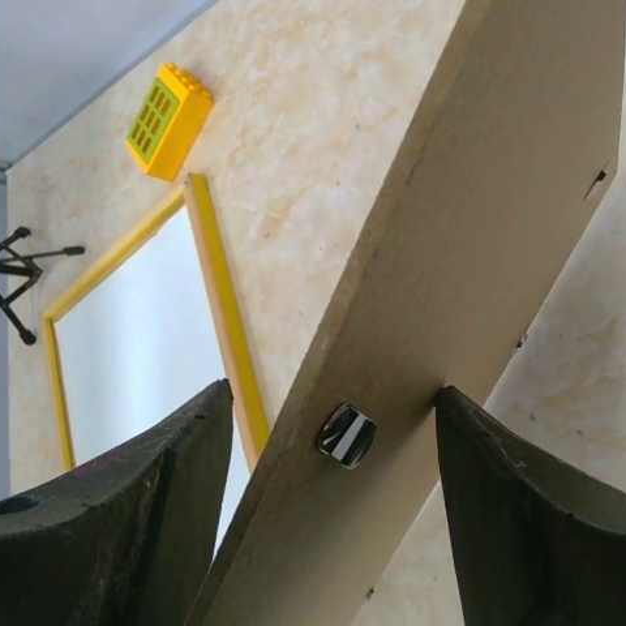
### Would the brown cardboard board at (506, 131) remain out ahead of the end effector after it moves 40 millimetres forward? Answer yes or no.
No

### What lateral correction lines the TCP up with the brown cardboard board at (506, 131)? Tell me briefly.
Looks like 37 millimetres right.

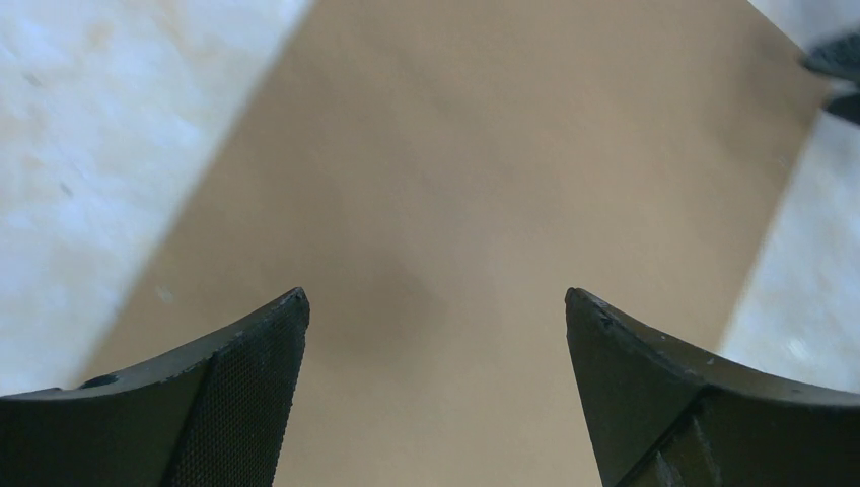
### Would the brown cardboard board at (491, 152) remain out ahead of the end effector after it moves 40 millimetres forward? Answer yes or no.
Yes

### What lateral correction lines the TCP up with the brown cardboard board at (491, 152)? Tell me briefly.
Looks like 29 millimetres right.

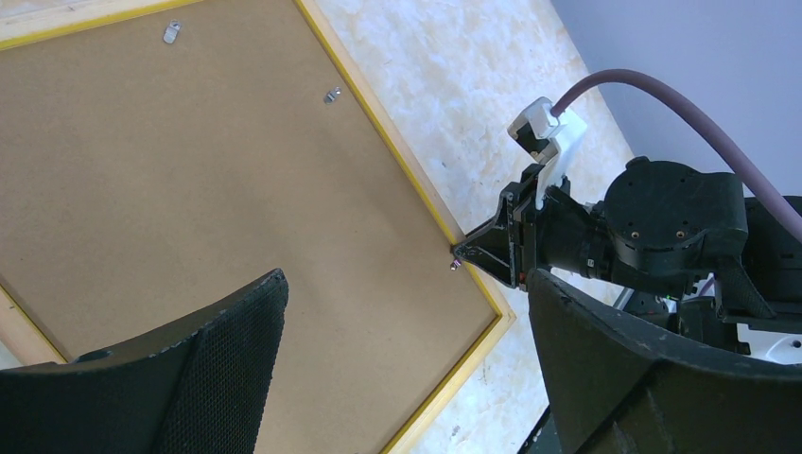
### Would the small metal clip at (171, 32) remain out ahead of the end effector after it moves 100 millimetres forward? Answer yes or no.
Yes

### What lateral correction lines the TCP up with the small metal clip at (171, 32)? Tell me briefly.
Looks like 198 millimetres left.

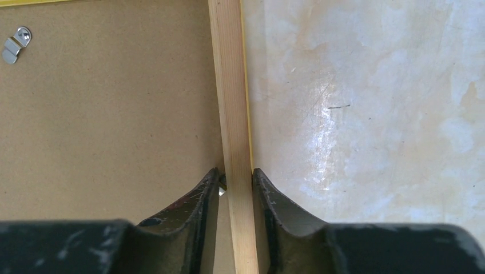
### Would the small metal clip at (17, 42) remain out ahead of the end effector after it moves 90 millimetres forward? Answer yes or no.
No

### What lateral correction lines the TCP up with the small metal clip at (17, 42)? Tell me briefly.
Looks like 122 millimetres left.

